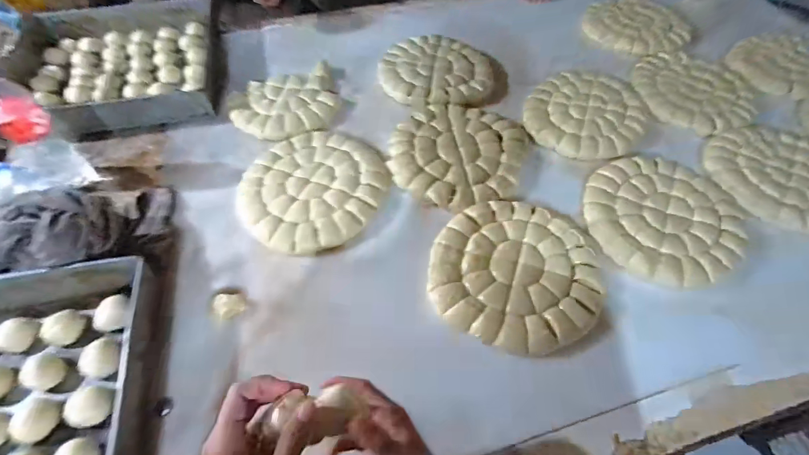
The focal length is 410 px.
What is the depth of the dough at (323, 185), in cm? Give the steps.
Edges: (236, 189), (390, 189)
Real span ~ 27.4 cm
Span in pixels = 390 - 236 = 154 px
Depth = focal length * real span / span in pixels = 410 * 27.4 / 154 = 72.9 cm
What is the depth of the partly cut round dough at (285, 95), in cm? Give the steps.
Edges: (231, 121), (337, 90)
Real span ~ 24.0 cm
Span in pixels = sqrt((337 - 231)**2 + (121 - 90)**2) = 110 px
Depth = focal length * real span / span in pixels = 410 * 24.0 / 110 = 89.5 cm
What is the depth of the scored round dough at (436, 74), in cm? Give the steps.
Edges: (377, 71), (496, 71)
Real span ~ 27.8 cm
Span in pixels = 496 - 377 = 119 px
Depth = focal length * real span / span in pixels = 410 * 27.8 / 119 = 95.8 cm
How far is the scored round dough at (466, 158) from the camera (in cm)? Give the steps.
Edges: (387, 151), (528, 150)
Real span ~ 27.3 cm
Span in pixels = sqrt((528 - 387)**2 + (151 - 150)**2) = 141 px
Depth = focal length * real span / span in pixels = 410 * 27.3 / 141 = 79.4 cm
